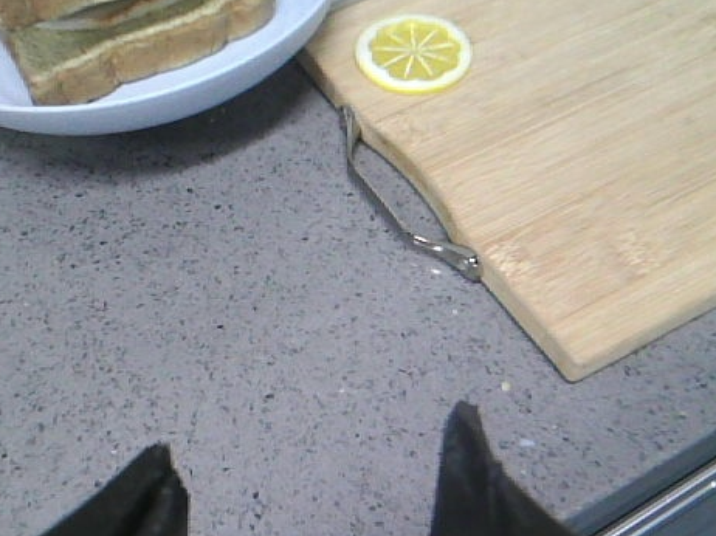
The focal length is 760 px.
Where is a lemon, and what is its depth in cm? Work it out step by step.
Location: (413, 54)
Endpoints: (355, 54), (471, 54)
Apparent size = 471 - 355 = 116 px
True size: about 5.8 cm
Distance from the camera = focal length * true size / apparent size = 760 * 5.8 / 116 = 38.0 cm
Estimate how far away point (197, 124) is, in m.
0.392
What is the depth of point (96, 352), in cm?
32.0
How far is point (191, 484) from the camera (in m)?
0.286
